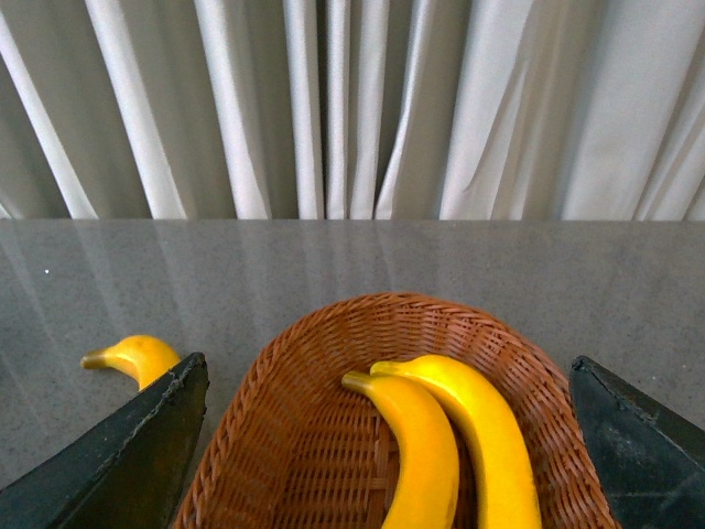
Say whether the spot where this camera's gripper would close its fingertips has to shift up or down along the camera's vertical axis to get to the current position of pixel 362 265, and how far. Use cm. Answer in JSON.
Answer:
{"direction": "up", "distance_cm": 2.9}

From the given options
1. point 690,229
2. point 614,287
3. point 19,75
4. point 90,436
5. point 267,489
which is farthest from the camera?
point 690,229

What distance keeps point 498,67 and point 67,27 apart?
0.552 m

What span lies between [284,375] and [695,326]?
434 millimetres

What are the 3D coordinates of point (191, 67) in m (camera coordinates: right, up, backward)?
(-0.220, 0.275, -0.593)

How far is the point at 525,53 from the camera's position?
1.657ft

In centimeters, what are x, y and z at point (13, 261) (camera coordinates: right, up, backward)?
(-45.1, 1.1, -57.8)

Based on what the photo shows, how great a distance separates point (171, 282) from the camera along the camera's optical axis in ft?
1.764

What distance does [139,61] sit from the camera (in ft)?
1.803

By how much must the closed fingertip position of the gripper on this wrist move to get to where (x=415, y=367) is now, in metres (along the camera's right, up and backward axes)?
(0.043, -0.057, -0.255)

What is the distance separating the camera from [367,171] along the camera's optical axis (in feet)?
2.040

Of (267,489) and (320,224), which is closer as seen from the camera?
(267,489)

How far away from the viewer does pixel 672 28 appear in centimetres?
49.2

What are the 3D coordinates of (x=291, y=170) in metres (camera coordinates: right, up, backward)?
(-0.093, 0.152, -0.669)

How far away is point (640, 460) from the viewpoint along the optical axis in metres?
0.078

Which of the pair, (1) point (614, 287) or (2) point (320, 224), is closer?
(1) point (614, 287)

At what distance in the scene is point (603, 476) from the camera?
8.8cm

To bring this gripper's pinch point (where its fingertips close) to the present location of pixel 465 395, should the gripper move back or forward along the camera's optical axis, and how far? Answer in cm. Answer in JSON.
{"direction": "forward", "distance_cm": 22.1}

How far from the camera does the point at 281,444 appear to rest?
1.050 feet

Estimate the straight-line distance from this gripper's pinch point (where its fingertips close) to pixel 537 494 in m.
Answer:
0.231

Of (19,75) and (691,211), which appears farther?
(691,211)

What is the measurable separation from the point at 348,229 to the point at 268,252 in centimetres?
12.8

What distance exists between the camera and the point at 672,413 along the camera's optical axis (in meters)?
0.079

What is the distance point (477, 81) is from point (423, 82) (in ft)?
0.221

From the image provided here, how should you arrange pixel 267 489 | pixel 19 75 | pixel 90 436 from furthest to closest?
pixel 19 75
pixel 267 489
pixel 90 436

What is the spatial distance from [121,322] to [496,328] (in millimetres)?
387

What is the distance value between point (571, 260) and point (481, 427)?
361mm
